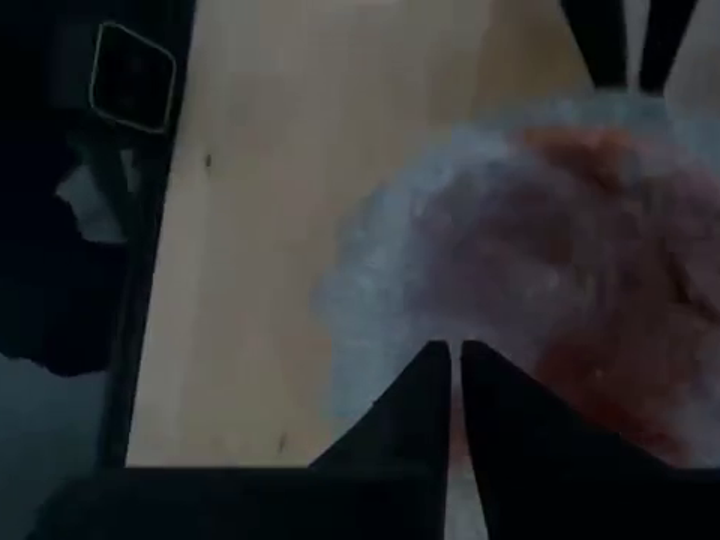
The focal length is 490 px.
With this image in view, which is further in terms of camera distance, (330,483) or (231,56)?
(231,56)

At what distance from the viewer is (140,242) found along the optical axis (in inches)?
10.64

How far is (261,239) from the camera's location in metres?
0.246

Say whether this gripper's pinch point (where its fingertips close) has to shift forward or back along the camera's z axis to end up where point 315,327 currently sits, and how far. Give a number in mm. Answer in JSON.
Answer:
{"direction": "forward", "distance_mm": 128}

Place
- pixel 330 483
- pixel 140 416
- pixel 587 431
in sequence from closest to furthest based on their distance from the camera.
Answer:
pixel 330 483 < pixel 587 431 < pixel 140 416

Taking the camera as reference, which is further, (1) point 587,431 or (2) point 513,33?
(2) point 513,33

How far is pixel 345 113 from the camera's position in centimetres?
23.2

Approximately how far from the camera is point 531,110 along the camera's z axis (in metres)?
0.203

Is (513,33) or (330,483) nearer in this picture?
(330,483)

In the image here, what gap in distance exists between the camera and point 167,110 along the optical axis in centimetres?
26.3

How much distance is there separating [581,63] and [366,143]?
3.91 inches

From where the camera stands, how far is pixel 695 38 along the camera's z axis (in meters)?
0.182

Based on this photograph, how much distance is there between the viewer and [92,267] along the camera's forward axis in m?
0.282

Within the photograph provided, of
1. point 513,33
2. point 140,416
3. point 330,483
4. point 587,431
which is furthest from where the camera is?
point 140,416

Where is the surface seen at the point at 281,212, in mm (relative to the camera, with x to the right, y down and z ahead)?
(-38, -28, 242)

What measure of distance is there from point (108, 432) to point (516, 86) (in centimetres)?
27.4

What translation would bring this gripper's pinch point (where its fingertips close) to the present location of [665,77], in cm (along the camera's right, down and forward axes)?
(6.2, -7.2, 1.7)

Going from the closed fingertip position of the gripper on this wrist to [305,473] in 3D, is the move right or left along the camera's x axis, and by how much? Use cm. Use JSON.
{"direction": "left", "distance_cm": 2.5}

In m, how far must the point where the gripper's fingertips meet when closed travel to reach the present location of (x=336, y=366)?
0.131

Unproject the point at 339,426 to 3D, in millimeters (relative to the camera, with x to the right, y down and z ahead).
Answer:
(-9, 74, 231)

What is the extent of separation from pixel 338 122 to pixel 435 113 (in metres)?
0.047

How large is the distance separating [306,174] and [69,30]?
0.393ft

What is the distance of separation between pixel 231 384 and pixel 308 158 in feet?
0.391

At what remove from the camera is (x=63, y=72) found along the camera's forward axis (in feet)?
0.745

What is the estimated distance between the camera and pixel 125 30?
24.0 cm

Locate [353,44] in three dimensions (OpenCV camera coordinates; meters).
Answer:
(-0.003, -0.107, 0.230)

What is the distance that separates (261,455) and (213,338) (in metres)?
0.063
